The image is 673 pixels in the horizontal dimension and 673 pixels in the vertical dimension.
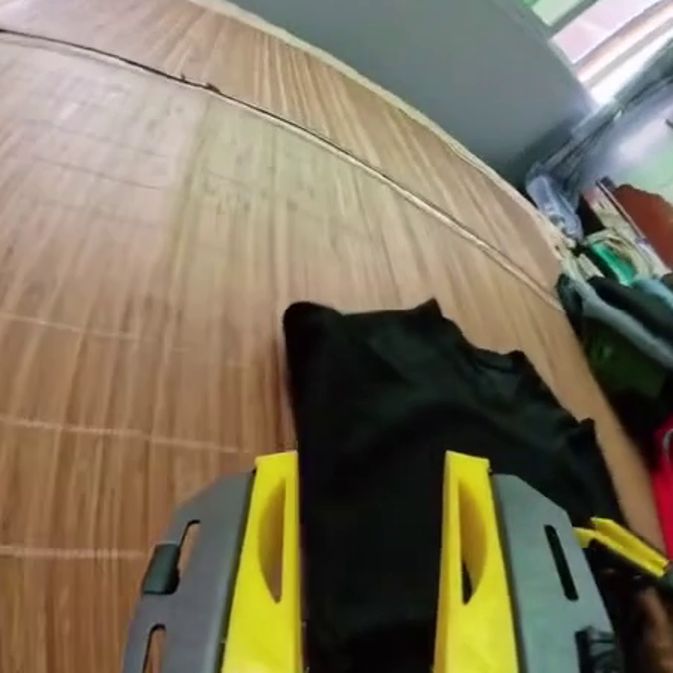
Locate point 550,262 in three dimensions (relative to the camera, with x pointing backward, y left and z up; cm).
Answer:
(-182.0, -96.6, 38.7)

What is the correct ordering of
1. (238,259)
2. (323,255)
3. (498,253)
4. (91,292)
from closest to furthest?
(91,292) < (238,259) < (323,255) < (498,253)

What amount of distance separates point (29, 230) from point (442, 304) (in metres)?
0.66

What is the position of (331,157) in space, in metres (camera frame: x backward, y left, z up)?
(-0.894, 0.014, 0.391)

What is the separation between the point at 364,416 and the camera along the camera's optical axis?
46.0cm

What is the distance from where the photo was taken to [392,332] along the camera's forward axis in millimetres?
594

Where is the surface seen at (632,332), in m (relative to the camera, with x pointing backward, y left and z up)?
(-1.218, -0.980, 0.073)

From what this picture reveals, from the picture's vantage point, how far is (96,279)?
37.5 cm

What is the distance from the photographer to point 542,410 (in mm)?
798

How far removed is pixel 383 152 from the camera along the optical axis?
116.5cm

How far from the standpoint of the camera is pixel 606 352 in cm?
125.0

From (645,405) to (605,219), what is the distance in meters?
1.83

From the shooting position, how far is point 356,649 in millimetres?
271

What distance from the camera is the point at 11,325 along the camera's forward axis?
11.69 inches

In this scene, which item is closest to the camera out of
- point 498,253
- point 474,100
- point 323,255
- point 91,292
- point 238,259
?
point 91,292

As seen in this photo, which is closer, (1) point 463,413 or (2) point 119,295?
(2) point 119,295

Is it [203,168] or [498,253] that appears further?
[498,253]

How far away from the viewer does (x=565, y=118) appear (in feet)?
9.65

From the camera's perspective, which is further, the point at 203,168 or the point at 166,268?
the point at 203,168

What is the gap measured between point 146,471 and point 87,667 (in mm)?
150

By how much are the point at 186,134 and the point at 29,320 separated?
44.0 cm

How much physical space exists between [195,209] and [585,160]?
3.51 meters

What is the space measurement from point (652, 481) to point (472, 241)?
3.452 ft
